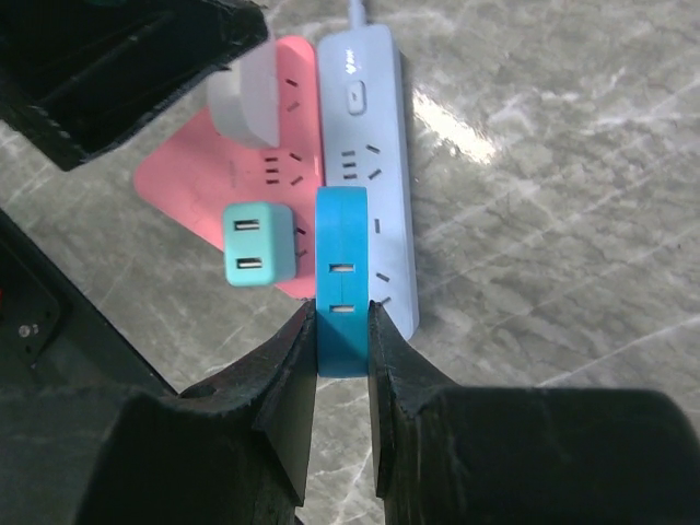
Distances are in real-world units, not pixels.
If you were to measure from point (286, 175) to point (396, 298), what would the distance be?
0.305ft

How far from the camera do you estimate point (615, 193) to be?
22.3 cm

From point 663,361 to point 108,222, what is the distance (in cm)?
37.7

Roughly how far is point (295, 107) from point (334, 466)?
0.23 metres

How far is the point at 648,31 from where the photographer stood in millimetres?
214

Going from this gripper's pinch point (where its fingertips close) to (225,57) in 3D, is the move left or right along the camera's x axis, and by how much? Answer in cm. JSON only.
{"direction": "left", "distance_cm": 4.3}

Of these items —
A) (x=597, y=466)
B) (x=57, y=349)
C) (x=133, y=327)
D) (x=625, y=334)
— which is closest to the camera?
(x=597, y=466)

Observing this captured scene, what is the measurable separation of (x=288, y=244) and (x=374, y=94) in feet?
0.31

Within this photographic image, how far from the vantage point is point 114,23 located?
130 millimetres

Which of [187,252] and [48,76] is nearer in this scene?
[48,76]

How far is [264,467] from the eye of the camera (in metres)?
0.07

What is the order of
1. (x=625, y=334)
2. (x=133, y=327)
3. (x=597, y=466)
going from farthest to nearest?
(x=133, y=327) → (x=625, y=334) → (x=597, y=466)

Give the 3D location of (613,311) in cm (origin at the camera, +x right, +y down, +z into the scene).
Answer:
(13.5, 2.7, 22.6)

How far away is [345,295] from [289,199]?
12.7cm

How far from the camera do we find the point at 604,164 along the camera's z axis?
0.734 ft

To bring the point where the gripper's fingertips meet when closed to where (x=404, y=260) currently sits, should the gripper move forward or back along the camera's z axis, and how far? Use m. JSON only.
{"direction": "forward", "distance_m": 0.083}

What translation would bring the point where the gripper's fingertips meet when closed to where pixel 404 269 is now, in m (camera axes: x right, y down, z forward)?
(0.030, -0.013, 0.084)

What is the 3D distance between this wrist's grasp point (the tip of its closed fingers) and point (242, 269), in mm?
75

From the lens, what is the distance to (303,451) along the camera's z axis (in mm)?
104

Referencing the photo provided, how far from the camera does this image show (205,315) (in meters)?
0.31

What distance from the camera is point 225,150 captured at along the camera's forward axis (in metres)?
0.25

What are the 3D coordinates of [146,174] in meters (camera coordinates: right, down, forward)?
(-0.127, -0.051, 0.255)

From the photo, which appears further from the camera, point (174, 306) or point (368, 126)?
point (174, 306)

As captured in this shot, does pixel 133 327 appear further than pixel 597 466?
Yes

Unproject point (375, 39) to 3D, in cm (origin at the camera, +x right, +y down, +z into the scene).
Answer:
(1.0, -11.9, 23.1)

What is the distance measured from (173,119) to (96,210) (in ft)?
0.33

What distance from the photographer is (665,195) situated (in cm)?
21.6
